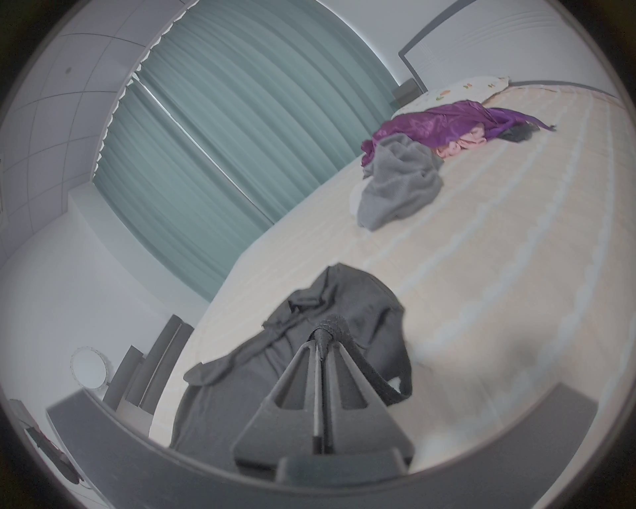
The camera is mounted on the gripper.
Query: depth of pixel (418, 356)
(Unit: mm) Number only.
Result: 129
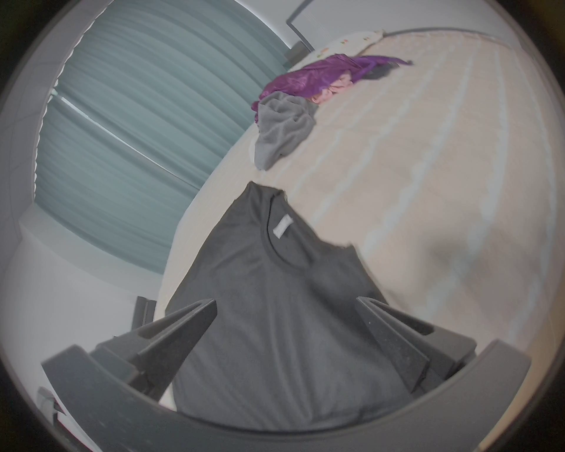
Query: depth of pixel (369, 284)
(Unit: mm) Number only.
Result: 110
